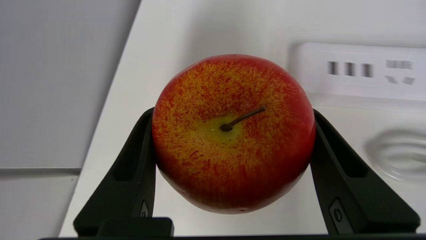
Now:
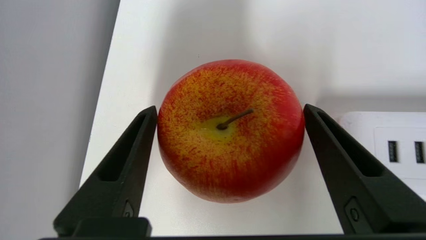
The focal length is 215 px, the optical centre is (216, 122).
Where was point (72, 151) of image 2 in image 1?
[104, 72]
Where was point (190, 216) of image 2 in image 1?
hidden
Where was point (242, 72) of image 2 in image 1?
moved
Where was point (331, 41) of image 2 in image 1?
[302, 10]
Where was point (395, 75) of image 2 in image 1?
[346, 35]
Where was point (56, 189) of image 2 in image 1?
[90, 95]
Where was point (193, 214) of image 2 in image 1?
hidden
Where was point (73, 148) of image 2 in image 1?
[105, 70]
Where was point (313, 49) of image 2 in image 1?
[289, 14]
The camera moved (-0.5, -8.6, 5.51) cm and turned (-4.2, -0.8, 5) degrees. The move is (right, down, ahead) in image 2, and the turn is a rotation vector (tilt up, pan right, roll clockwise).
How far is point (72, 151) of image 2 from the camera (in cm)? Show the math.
In image 1: (104, 72)
Lens distortion: small
With the camera's turn undone = (104, 72) rotated by (4.2, 0.8, -5) degrees = (101, 66)
Parallax in y = 66 − 151 = -85 px
Pixels from centre = 66 − 122 = -56 px
Depth = (focal length × move down − pixels from centre × move ahead) / parallax = (215 × (-8.6) − (-56) × 5.51) / (-85) = (-1849 − (-308.56)) / (-85) = -1540.44 / (-85) = 18.1 cm
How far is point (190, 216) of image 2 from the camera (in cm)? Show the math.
In image 1: hidden, so can't triangulate
Depth ≈ 16.5 cm
